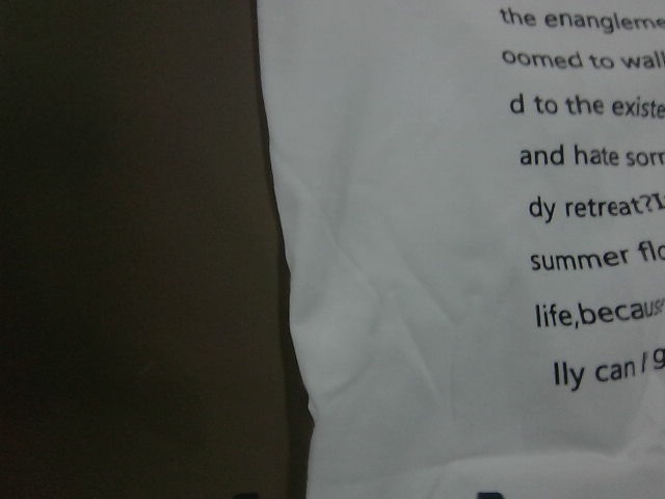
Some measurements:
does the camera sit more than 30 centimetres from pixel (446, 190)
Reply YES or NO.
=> NO
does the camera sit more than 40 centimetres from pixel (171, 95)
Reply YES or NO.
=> NO
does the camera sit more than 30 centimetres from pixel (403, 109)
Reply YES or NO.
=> NO
